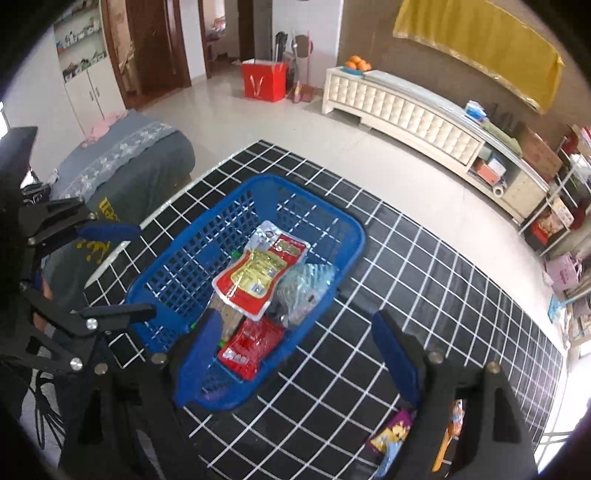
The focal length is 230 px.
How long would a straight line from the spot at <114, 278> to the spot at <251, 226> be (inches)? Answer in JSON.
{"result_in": 11.9}
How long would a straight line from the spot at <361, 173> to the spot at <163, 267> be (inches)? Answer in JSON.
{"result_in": 44.6}
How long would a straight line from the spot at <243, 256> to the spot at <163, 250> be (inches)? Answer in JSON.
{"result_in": 7.3}
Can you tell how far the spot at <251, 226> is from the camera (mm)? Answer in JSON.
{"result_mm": 337}
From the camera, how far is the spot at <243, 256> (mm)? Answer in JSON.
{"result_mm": 307}
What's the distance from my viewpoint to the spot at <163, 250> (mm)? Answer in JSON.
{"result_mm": 370}
